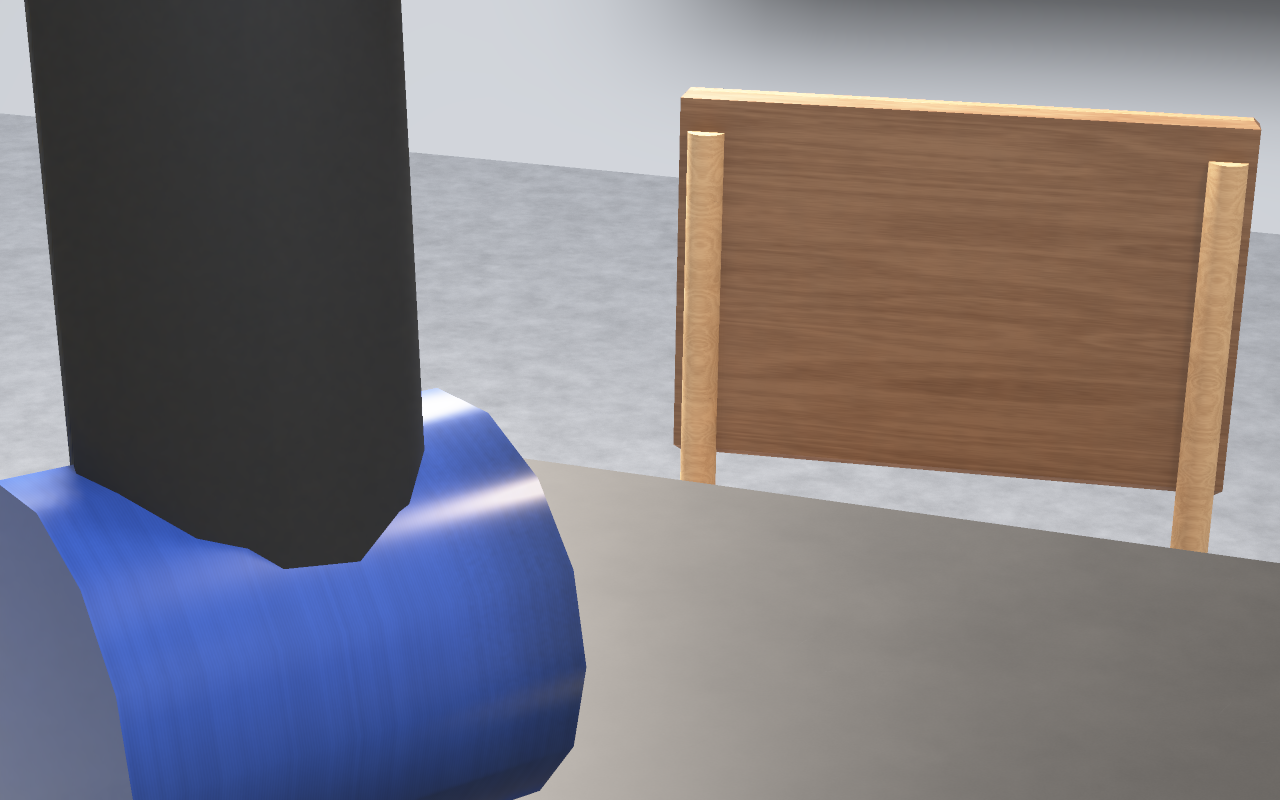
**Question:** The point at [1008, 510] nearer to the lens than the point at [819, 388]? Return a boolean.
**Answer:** false

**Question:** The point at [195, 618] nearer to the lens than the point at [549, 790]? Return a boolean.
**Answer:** true

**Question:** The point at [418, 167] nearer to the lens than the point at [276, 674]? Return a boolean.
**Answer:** false

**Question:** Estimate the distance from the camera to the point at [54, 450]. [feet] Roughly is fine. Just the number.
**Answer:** 11

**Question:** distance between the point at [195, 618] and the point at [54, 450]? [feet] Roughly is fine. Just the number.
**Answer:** 10

